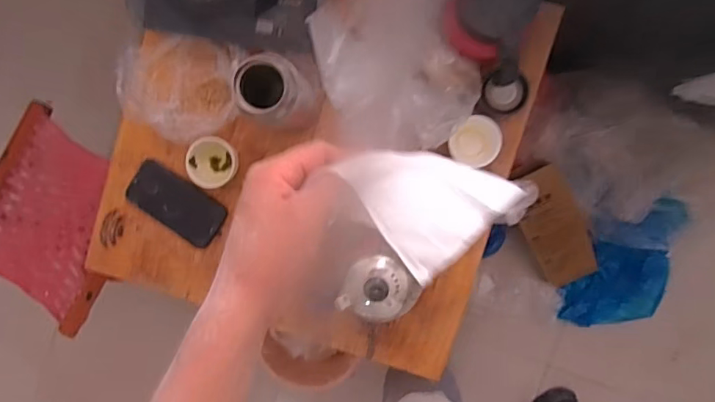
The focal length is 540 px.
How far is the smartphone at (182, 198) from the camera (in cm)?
83.4
